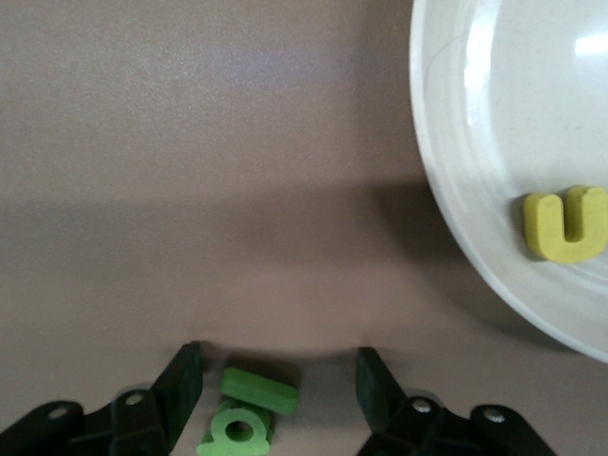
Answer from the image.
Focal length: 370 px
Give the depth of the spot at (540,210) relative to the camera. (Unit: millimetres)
118 mm

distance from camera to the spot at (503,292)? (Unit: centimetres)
10.9 cm

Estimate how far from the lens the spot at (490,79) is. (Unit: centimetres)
11.8 cm

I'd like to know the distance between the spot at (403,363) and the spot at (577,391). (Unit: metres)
0.069 m

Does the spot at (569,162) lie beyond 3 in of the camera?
yes

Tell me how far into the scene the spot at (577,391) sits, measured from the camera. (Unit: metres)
0.143 m

